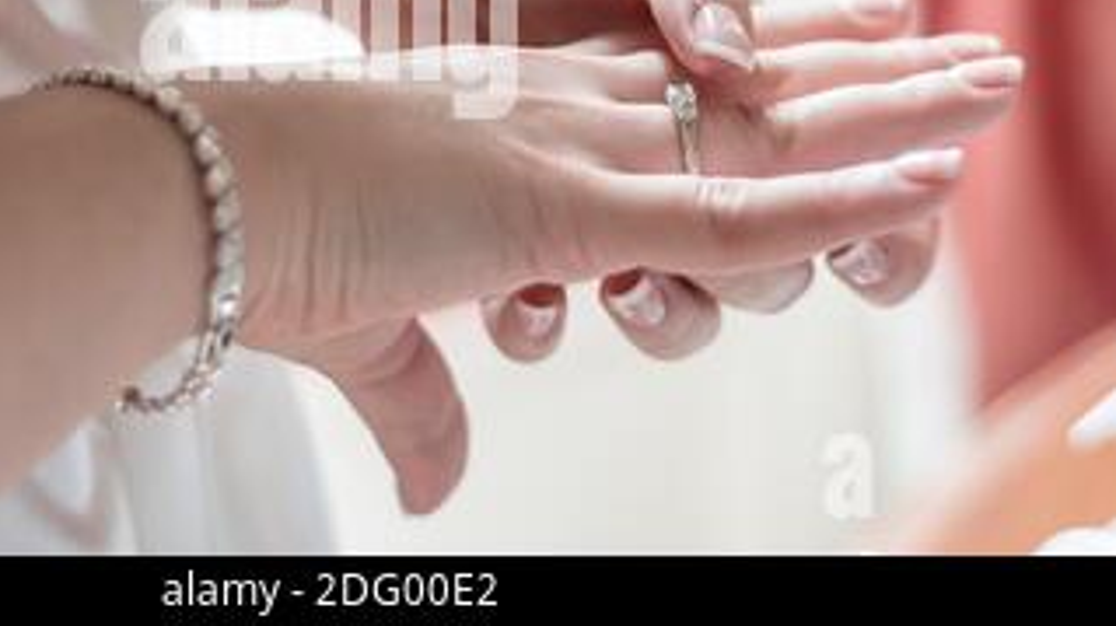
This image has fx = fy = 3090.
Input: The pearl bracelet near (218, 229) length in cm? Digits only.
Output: 6.5
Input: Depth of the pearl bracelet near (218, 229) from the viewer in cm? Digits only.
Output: 64.5
